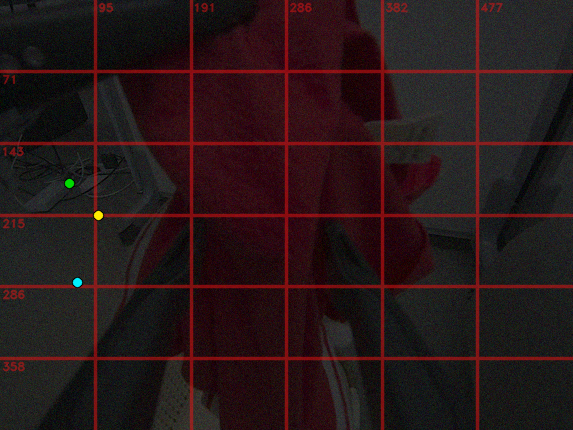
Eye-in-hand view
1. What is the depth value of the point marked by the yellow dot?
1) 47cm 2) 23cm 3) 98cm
3
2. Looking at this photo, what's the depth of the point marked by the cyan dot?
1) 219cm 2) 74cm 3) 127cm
2
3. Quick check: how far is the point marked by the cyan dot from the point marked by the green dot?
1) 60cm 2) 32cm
1
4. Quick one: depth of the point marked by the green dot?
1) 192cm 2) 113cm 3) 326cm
2
